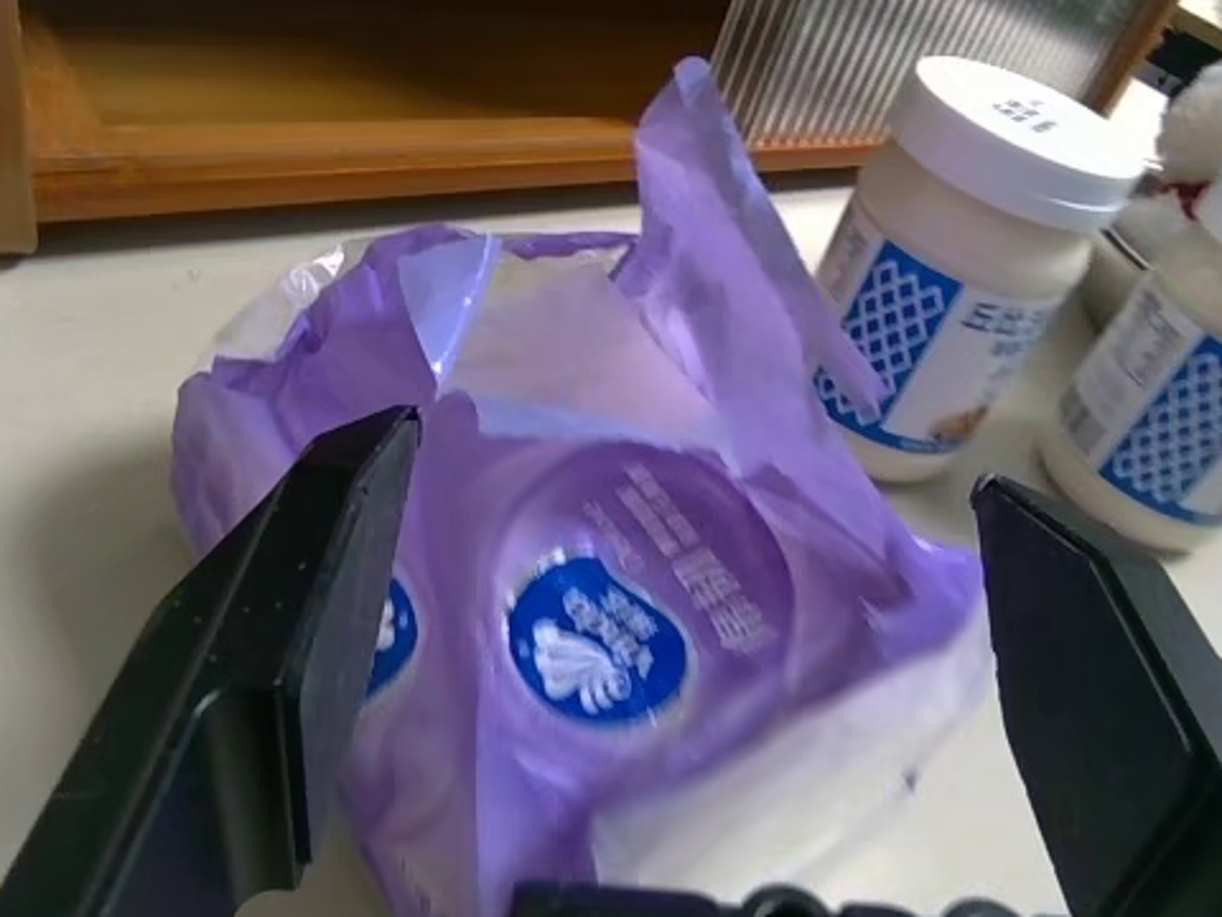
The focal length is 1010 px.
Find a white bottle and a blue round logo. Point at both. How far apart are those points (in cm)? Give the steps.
White bottle: pixel (971, 225), depth ≈ 21.8 cm
Blue round logo: pixel (596, 648), depth ≈ 14.4 cm
Difference across the image ≈ 10.7 cm
Depth difference = 21.8 - 14.4 = 7.4 cm
Distance = √(difference across the image² + depth difference²) = √(10.7² + 7.4²) = 13.0 cm
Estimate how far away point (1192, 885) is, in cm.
7.4
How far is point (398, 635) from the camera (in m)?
0.139
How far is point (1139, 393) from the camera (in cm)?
25.8
